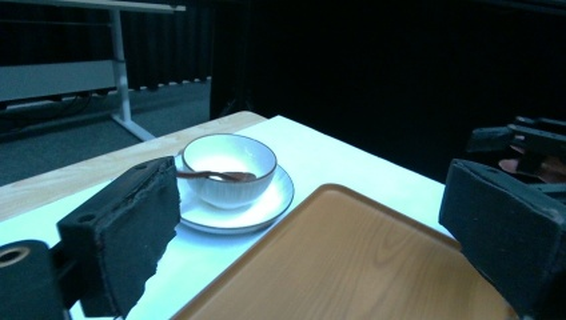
Could you work out the distance between pixel 370,76 and pixel 483,246, in inches?
Approximately 46.7 inches.
Can you tell me whether pixel 132,64 or pixel 483,246 is closer to the camera?
Pixel 483,246.
closest to cam between pixel 68,232 and pixel 156,300?
Pixel 68,232.
Find the distance between pixel 425,51 and the camera. (in inches)
Approximately 40.4 inches.
